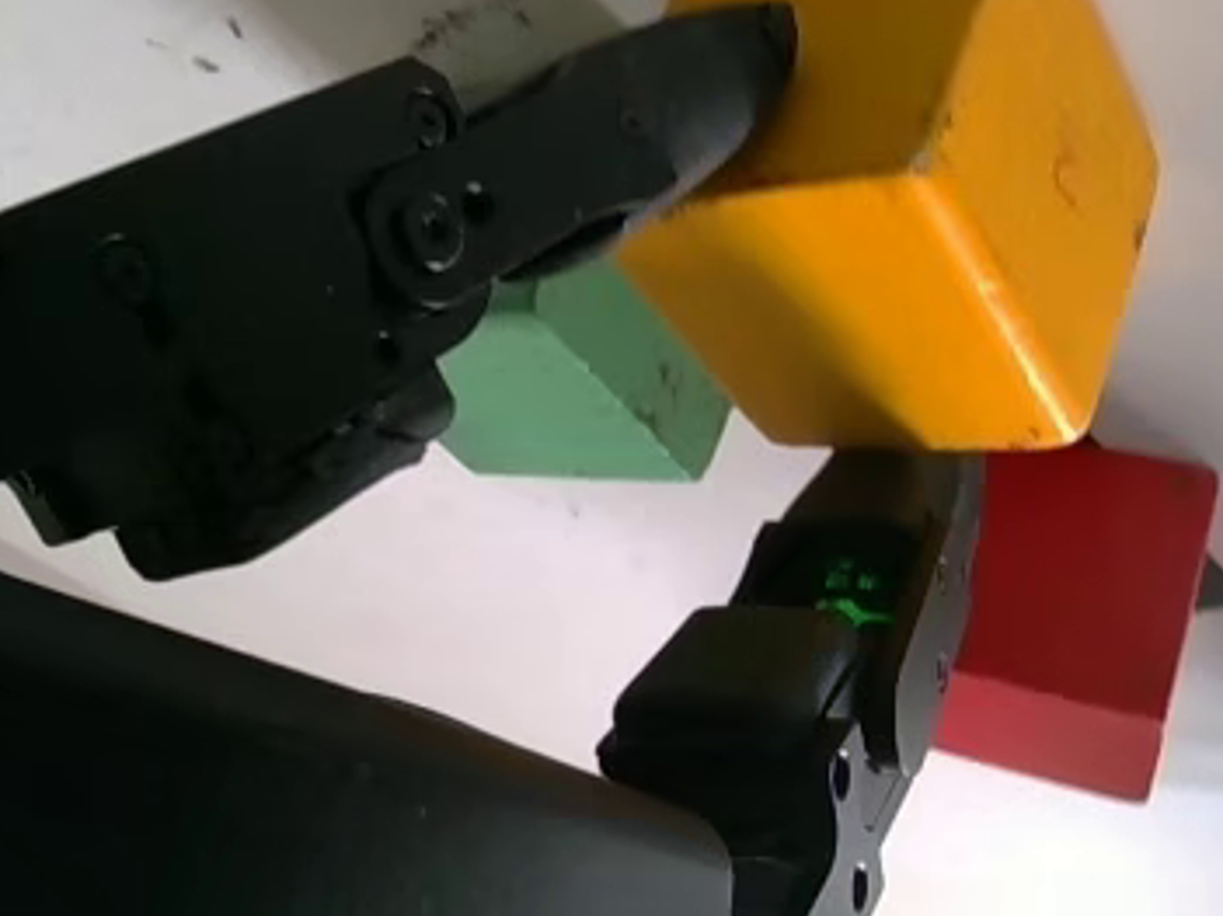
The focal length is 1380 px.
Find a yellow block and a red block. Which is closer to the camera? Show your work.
Yellow block: at (904, 273), depth ≈ 14.5 cm
Red block: at (1095, 534), depth ≈ 23.6 cm
Compare the depths: 14.5 < 23.6
Closer: yellow block
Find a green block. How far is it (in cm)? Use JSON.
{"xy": [576, 381], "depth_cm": 19.9}
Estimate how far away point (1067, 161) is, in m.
0.157
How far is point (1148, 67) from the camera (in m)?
0.170
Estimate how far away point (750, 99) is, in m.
0.138
